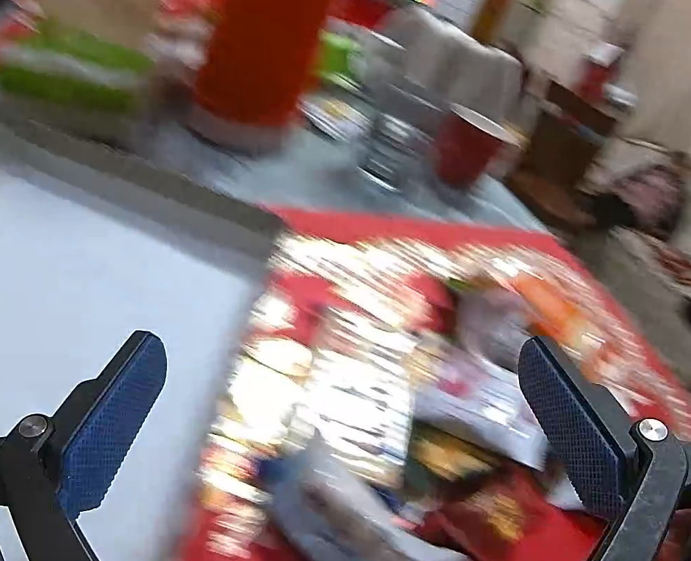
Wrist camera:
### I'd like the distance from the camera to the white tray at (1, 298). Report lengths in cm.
17.7 centimeters

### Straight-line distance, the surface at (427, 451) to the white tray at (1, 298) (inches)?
9.5 inches

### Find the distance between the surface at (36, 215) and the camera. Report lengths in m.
0.223 meters

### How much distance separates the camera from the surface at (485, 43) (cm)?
319.1 centimeters

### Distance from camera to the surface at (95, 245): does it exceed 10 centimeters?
yes

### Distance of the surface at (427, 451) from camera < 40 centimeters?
yes

